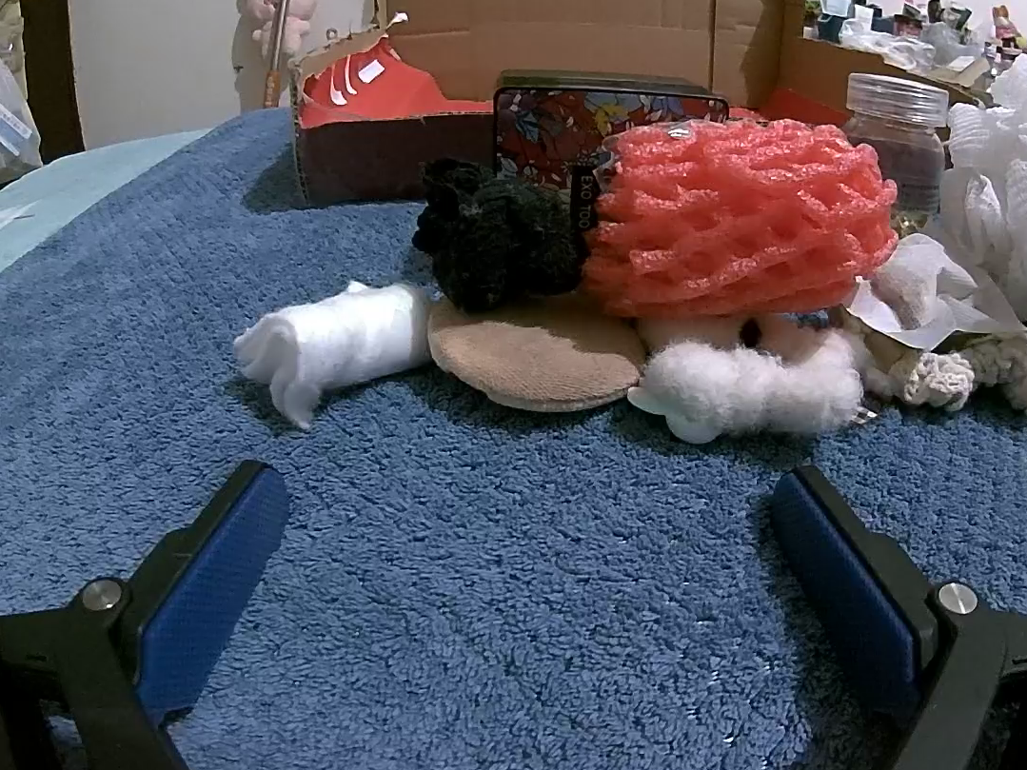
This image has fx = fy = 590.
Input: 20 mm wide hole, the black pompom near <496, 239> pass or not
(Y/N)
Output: N.
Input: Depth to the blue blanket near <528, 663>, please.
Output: Roughly 77 mm.
